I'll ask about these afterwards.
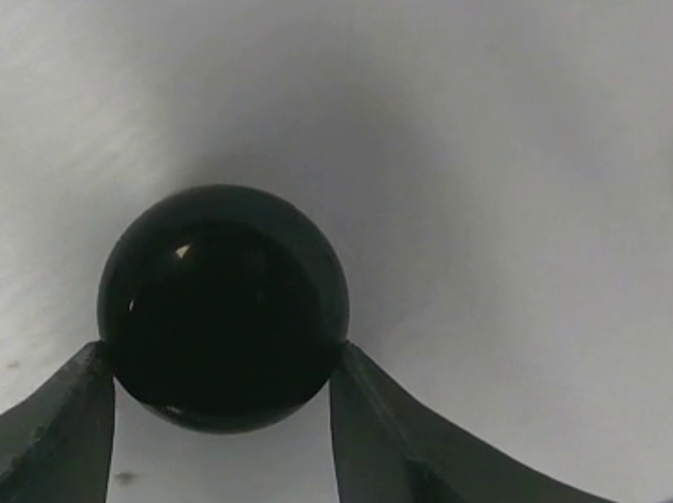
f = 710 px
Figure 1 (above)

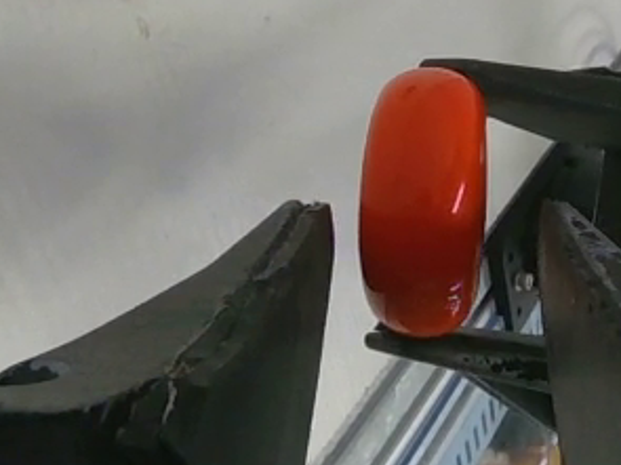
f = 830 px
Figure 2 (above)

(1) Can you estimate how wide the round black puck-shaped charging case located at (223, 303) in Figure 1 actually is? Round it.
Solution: 5 centimetres.
